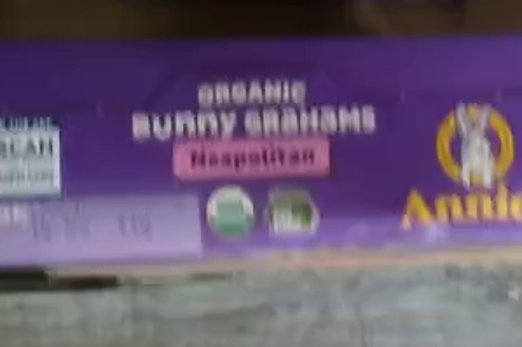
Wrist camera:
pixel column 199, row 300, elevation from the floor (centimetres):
0
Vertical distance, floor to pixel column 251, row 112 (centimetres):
28
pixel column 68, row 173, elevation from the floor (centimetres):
28
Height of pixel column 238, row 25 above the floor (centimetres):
8
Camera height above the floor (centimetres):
49
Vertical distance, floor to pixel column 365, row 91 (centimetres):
28
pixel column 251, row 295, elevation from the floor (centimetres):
0
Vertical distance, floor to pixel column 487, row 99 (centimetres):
27
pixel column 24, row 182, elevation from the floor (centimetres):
28
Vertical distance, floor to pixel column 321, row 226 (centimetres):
27
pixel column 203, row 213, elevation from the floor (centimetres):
28
